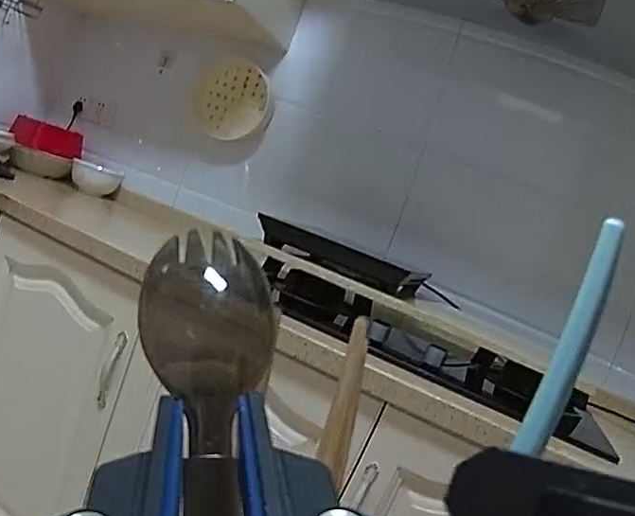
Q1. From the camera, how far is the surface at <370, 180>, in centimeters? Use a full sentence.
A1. The distance between the lens and the surface at <370, 180> is 136.9 cm.

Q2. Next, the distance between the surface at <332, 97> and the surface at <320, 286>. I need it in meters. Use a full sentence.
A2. The vector from the surface at <332, 97> to the surface at <320, 286> has a length of 0.597 m.

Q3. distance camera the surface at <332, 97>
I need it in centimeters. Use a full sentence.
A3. Along the camera's viewing axis, the surface at <332, 97> is 140.3 cm out.

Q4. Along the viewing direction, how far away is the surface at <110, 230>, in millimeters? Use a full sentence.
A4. Seen from the camera, the surface at <110, 230> lies at a depth of 1039 mm.

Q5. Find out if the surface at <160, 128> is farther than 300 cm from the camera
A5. No.

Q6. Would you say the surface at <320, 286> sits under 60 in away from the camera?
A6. Yes.

